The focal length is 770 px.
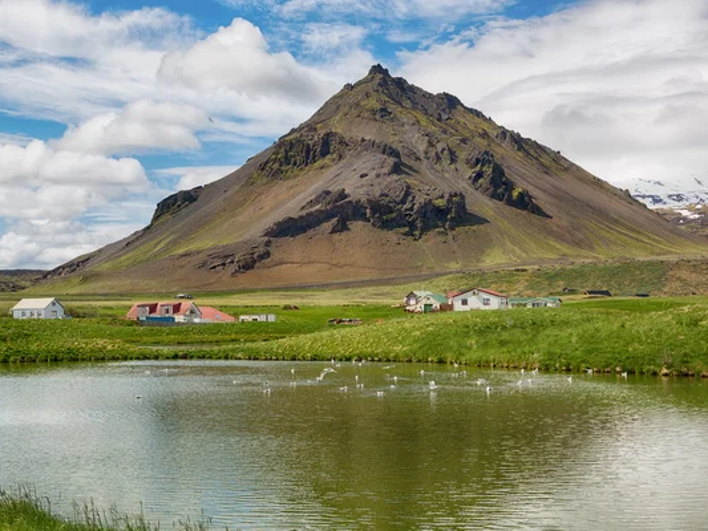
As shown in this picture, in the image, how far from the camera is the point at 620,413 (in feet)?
137

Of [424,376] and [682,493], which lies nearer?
[682,493]

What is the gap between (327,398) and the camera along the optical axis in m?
48.4

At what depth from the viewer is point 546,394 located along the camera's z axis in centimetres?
4906

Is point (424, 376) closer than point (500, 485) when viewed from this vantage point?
No

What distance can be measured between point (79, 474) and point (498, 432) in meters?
19.3

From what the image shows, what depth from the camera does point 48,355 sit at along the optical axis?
78.7m

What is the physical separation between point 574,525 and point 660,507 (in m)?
3.68

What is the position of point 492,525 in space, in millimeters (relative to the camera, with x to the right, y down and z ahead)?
(4152, 7812, 23204)

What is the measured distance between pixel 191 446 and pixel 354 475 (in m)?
9.31

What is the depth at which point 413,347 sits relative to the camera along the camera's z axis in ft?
247

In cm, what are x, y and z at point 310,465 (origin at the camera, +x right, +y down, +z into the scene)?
(-177, 806, 3095)

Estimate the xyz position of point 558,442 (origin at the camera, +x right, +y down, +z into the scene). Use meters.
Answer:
(9.21, 7.99, 34.83)

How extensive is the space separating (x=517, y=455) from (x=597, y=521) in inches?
336

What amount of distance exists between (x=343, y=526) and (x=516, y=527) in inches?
202

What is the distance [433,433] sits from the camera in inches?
1453

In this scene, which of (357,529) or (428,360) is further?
(428,360)

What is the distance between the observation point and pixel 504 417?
1619 inches

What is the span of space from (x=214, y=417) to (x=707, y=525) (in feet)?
87.2

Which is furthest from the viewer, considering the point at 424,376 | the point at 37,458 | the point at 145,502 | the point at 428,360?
the point at 428,360

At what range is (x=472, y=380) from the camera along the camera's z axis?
56.9 m

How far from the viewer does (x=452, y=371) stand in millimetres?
63815

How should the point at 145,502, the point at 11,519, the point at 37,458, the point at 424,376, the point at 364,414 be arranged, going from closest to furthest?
the point at 11,519
the point at 145,502
the point at 37,458
the point at 364,414
the point at 424,376
